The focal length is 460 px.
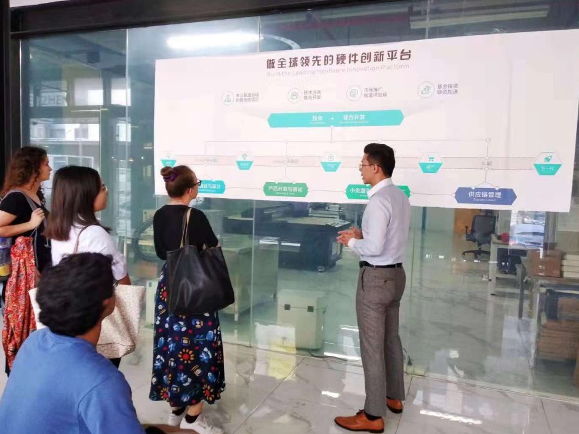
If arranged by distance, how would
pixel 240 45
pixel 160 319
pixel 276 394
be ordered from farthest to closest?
pixel 240 45
pixel 276 394
pixel 160 319

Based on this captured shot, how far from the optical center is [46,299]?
1127mm

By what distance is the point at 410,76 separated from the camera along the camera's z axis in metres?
3.05

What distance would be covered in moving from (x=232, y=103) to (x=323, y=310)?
68.7 inches

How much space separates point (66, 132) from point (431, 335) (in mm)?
3691

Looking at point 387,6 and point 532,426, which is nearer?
point 532,426

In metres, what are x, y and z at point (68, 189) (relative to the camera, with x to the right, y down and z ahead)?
(-0.98, -0.12, 2.03)

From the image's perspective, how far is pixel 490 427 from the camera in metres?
2.56

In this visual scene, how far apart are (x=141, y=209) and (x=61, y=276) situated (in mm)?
3050

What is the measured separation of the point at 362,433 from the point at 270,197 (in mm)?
1744

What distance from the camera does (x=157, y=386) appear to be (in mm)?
2392

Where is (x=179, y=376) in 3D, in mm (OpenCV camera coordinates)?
(-551, 805, 2299)

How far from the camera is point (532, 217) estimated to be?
292 cm

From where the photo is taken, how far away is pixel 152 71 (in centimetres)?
388

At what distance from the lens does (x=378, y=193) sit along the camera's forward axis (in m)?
2.39

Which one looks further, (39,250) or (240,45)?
(240,45)

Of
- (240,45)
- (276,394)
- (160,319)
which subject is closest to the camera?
(160,319)

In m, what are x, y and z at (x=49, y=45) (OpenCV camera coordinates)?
(-2.26, -1.62, 4.33)

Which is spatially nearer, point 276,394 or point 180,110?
point 276,394

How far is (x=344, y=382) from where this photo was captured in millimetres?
3108

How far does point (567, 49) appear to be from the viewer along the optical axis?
2719 millimetres

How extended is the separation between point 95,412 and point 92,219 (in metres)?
1.23

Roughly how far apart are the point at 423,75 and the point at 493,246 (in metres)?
1.21
